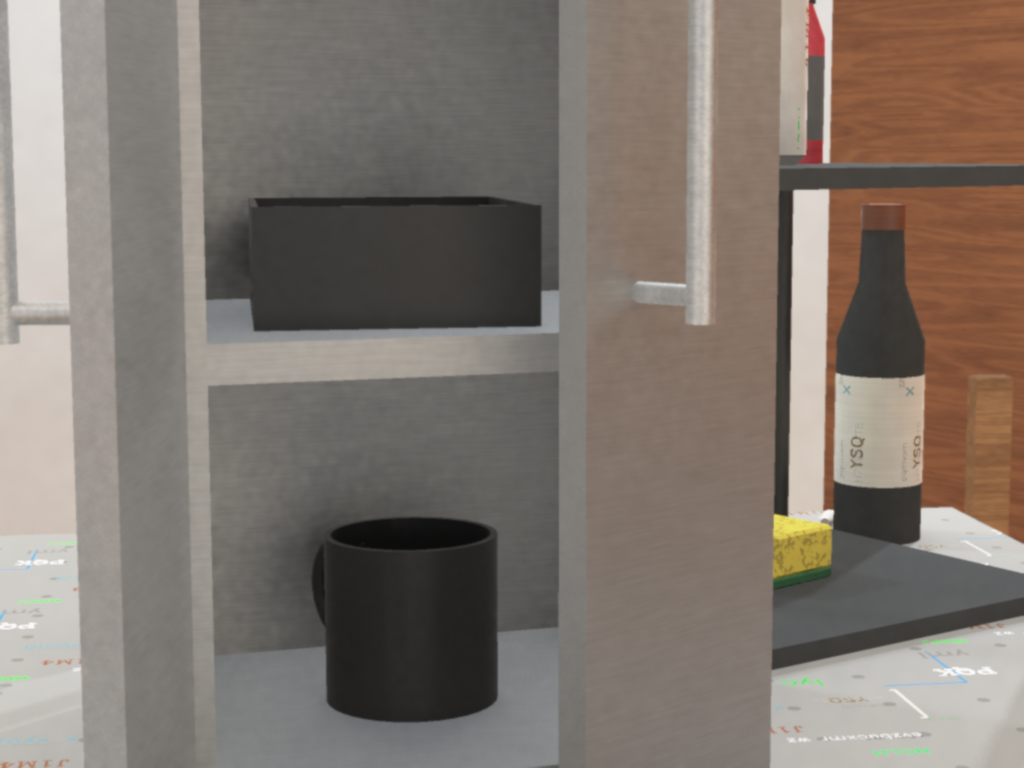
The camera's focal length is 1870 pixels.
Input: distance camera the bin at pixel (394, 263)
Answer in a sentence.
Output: The z-distance from the camera to the bin at pixel (394, 263) is 76.9 centimeters.
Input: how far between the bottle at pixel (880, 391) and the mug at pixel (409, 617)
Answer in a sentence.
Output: As the crow flies, the bottle at pixel (880, 391) to the mug at pixel (409, 617) is 53.5 centimeters.
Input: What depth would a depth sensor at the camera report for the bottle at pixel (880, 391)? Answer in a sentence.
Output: In this image, the depth of the bottle at pixel (880, 391) is roughly 126.5 centimeters.
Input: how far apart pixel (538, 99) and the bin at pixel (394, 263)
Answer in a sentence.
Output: The segment joining pixel (538, 99) and the bin at pixel (394, 263) has a length of 22.6 centimeters.
